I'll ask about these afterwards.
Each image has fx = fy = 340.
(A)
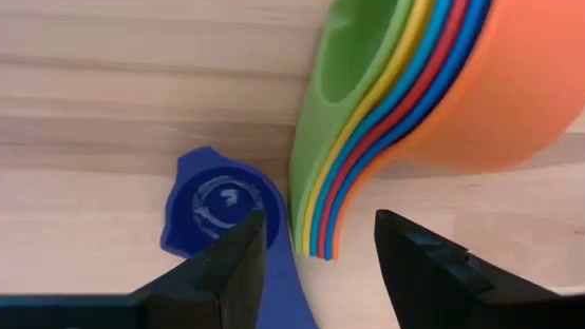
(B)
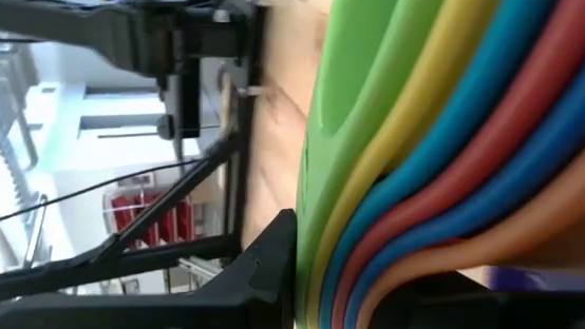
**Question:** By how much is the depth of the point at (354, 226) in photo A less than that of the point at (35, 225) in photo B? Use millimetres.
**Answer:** 3000mm.

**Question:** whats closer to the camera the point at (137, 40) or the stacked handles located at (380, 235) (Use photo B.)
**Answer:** The stacked handles located at (380, 235).

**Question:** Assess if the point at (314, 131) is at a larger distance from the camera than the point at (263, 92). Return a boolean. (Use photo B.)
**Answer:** False

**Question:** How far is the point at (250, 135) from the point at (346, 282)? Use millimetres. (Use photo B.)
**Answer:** 433mm.

